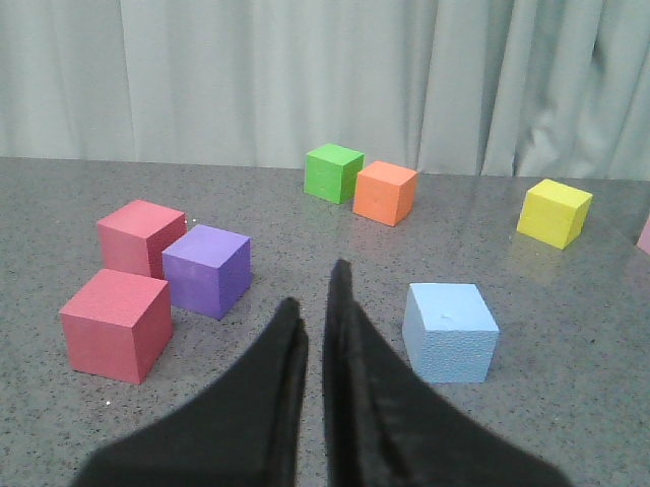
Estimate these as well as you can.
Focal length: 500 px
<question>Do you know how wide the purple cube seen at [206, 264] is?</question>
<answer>Maybe 9.3 cm.</answer>
